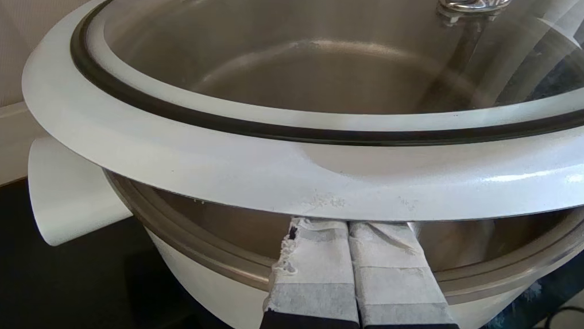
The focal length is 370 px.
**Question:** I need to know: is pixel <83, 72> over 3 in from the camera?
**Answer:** Yes.

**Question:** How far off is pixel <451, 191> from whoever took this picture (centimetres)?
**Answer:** 9.2

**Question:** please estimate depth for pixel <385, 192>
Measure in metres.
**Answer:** 0.093

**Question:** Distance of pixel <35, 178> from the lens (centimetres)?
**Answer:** 20.5

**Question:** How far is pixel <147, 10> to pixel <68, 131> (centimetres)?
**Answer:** 12.5

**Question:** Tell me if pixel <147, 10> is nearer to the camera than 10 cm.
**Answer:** No.

